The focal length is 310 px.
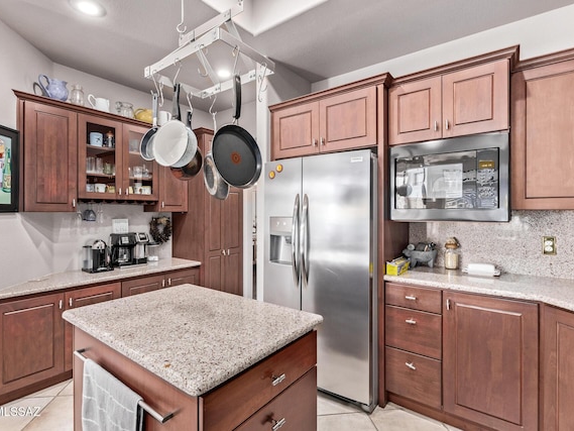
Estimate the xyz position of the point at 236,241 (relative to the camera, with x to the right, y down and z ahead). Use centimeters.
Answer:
(-66, 34, 399)

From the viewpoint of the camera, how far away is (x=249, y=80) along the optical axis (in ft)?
5.18

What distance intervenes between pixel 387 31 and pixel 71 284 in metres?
3.20

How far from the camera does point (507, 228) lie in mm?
2367

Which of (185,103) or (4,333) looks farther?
(185,103)

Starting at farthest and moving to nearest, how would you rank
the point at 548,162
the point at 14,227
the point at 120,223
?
the point at 120,223 → the point at 14,227 → the point at 548,162

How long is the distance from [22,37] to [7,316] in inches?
84.9

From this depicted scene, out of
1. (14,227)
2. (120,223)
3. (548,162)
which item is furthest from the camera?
(120,223)

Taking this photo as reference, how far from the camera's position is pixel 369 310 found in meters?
2.20

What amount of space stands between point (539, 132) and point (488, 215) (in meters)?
0.60

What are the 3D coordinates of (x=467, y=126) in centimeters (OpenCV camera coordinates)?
(119, -59, 208)

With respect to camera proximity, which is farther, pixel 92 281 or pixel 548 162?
pixel 92 281

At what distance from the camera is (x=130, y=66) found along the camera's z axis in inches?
113

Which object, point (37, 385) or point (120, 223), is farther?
point (120, 223)

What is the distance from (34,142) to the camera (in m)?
2.41

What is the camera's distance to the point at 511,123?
6.82ft

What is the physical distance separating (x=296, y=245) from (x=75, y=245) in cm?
220

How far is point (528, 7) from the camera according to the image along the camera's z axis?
2.16 metres

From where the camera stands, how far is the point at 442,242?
8.58 feet

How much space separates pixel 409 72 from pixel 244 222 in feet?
8.26

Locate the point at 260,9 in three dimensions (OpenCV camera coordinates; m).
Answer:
(-0.20, -1.57, 2.34)

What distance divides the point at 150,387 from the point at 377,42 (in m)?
2.79

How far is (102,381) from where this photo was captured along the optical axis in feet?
3.92
